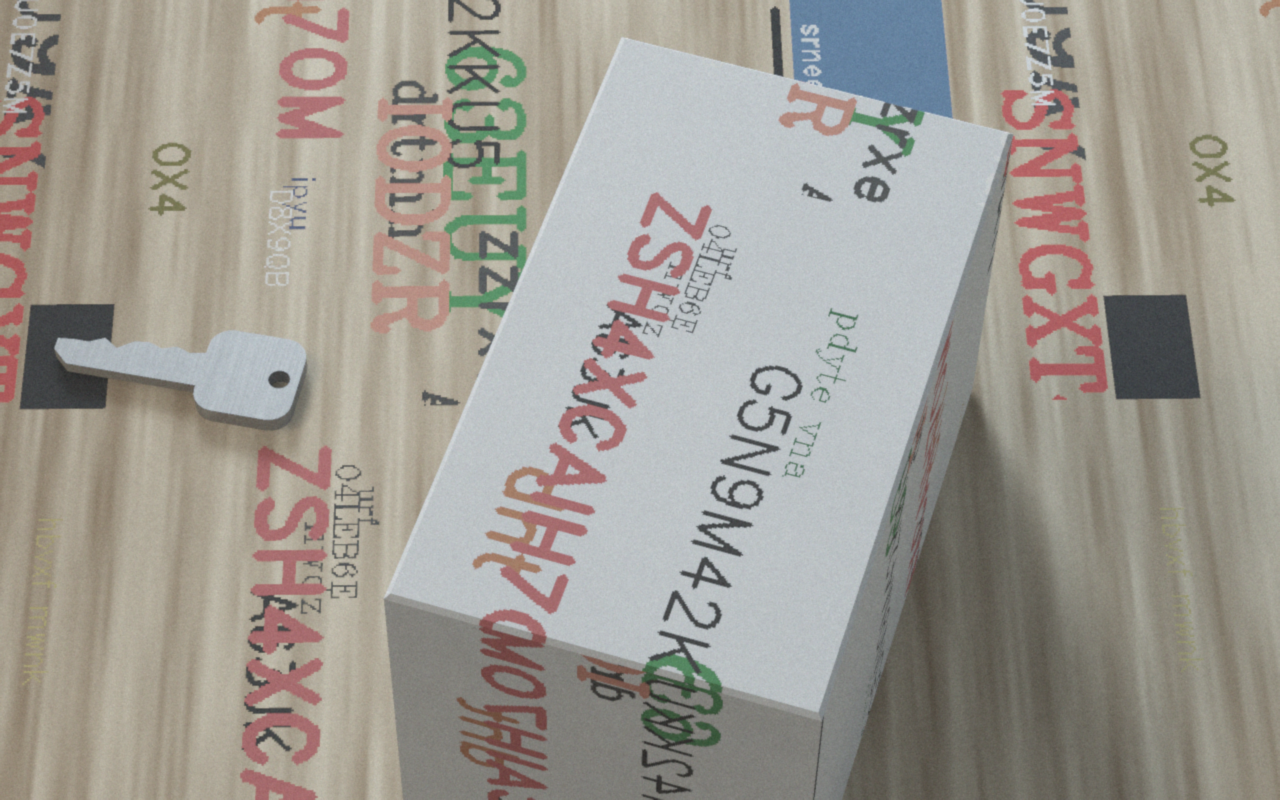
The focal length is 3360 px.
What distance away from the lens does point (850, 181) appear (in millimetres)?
544

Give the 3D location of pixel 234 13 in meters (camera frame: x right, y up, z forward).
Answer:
(-0.080, 0.076, 0.660)

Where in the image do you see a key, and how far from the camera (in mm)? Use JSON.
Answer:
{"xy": [210, 375], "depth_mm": 606}

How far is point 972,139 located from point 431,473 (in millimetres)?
118

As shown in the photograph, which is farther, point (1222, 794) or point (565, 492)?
point (1222, 794)

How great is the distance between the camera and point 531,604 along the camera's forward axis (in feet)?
1.631

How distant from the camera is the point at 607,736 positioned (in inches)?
20.11

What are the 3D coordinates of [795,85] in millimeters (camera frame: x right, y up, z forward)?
(26, 52, 556)

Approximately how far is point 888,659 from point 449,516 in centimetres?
10.5

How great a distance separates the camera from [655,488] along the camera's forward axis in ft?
1.671

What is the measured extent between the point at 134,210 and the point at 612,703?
17.8 centimetres

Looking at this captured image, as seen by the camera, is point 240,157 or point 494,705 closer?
point 494,705

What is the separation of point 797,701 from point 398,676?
6.6cm

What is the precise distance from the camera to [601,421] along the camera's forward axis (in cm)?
51.6

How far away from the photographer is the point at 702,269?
0.533 metres

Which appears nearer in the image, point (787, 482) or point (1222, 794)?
point (787, 482)

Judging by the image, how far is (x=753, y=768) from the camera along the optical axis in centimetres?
50.5

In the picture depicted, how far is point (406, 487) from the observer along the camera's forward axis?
597mm
